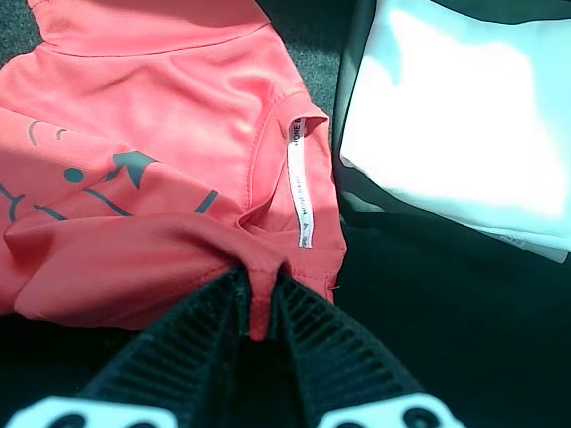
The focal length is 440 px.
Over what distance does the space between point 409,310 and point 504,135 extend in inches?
4.80

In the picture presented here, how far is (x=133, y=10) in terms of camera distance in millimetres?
255

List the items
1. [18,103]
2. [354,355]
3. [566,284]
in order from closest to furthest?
[354,355] → [18,103] → [566,284]

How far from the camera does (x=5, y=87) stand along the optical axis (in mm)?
233

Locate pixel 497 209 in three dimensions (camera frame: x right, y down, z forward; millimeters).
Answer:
(123, -3, 258)

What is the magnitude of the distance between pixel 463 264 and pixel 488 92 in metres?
0.109

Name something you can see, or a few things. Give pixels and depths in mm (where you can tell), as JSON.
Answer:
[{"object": "white neck label", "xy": [300, 187]}, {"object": "white folded shirt", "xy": [465, 124], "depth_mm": 270}]

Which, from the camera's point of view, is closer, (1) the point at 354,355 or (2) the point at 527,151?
(1) the point at 354,355

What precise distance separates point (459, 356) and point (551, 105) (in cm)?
16.6

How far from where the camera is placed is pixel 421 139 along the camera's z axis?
0.271 metres

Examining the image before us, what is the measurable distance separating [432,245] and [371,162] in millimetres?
72

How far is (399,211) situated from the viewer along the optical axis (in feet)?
0.875

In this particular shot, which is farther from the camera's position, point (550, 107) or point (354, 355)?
point (550, 107)

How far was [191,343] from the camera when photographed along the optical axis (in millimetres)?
100

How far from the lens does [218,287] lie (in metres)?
0.124

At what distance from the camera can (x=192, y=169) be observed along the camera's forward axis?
235mm

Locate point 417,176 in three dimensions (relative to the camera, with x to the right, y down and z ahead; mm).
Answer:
(78, -22, 263)

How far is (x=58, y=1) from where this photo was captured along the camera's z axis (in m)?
0.250
